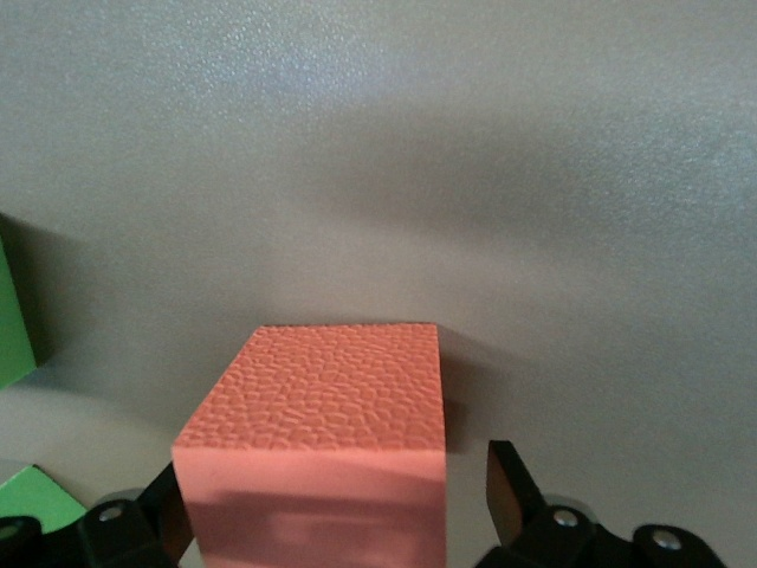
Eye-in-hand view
Which is safer from a crop that removes the top part of the photo, the green block @ (x=17, y=355) or the orange block @ (x=309, y=458)?
Options: the green block | the orange block
Answer: the orange block
With x counting up from the image's left edge, would assigning the green block @ (x=17, y=355)'s x to the orange block @ (x=309, y=458) by mistake give an x that is too small or too large?
Options: too small | too large
Answer: too small
Which piece, left or right, would the orange block @ (x=309, y=458) land in if the picture were sliced top to bottom at a point between the green block @ (x=17, y=355) and the orange block @ (x=309, y=458)?
Options: left | right
Answer: right
If a lamp at the camera lit two equally pale objects, which would get more light, the green block @ (x=17, y=355) or the orange block @ (x=309, y=458)?
Options: the green block | the orange block
Answer: the orange block
If this image loads line by line from the bottom up, which of the green block @ (x=17, y=355) or the orange block @ (x=309, y=458) appears on screen first?
Options: the orange block | the green block
Answer: the orange block
